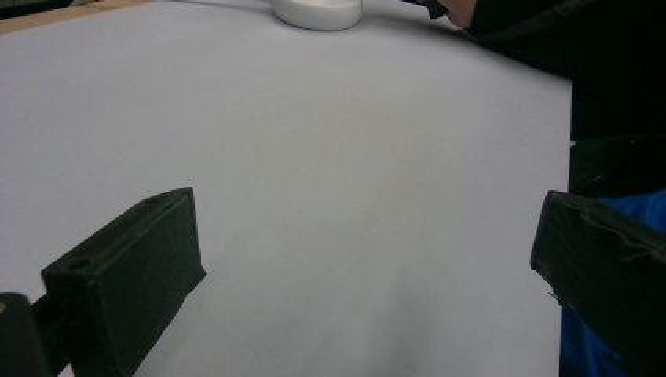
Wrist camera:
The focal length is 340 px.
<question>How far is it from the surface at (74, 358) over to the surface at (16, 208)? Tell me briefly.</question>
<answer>Roughly 16.9 cm in a straight line.</answer>
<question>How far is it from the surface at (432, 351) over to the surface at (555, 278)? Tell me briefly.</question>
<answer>Roughly 8.4 cm in a straight line.</answer>
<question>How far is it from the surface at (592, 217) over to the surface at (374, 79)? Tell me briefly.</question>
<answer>Roughly 29.2 cm in a straight line.</answer>
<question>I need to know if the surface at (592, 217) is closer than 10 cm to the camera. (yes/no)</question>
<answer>yes</answer>
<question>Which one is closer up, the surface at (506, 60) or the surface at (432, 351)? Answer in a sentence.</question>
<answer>The surface at (432, 351) is the nearer one.</answer>
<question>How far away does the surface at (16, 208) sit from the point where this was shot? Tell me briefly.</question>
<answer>Estimated at 17.8 cm.</answer>
